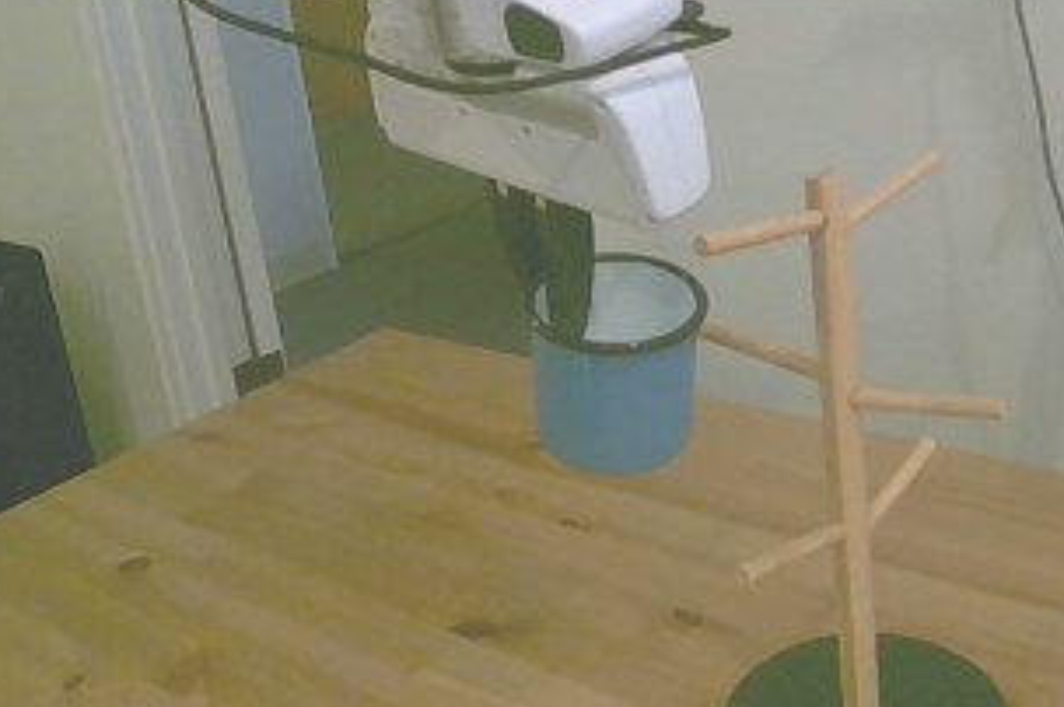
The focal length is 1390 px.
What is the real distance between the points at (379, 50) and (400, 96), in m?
0.025
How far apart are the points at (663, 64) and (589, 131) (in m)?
0.044
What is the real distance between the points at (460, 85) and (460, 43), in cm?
6.2
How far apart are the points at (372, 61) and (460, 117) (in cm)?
6.5
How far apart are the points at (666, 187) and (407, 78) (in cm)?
16.8
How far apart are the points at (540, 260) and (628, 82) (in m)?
0.143
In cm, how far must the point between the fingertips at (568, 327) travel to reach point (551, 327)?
1.3
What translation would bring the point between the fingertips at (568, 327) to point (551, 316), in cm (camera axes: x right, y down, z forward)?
-0.8, -0.7, -1.4
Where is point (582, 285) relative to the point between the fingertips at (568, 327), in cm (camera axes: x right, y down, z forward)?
0.7, -2.3, -1.8
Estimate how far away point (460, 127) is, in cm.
66.6
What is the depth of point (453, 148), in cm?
67.8
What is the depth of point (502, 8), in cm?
57.5
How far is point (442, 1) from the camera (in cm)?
58.9
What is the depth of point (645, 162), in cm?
57.5
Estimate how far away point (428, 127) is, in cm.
68.6
